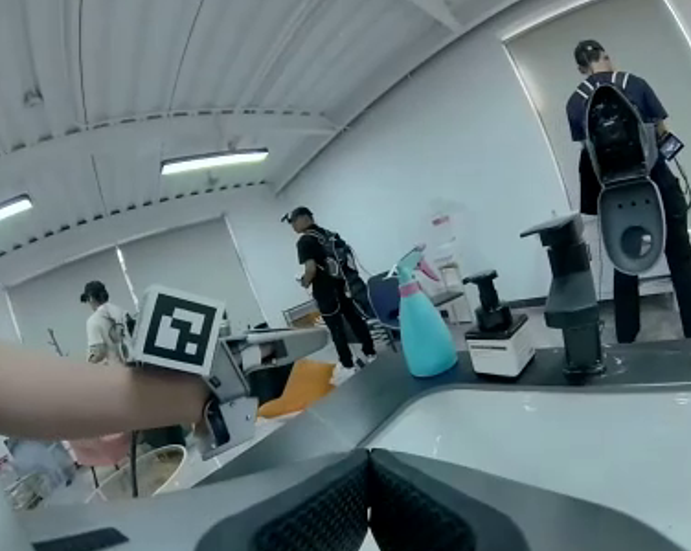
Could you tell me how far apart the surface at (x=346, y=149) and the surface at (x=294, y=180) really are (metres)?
About 1.216 metres

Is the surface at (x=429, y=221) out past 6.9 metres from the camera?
No

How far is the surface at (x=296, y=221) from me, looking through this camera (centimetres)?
About 260.6 centimetres

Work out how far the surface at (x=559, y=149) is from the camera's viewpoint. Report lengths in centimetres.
About 197.4 centimetres

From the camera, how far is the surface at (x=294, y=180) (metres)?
About 4.499 metres

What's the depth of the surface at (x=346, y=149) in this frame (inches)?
About 142.5 inches

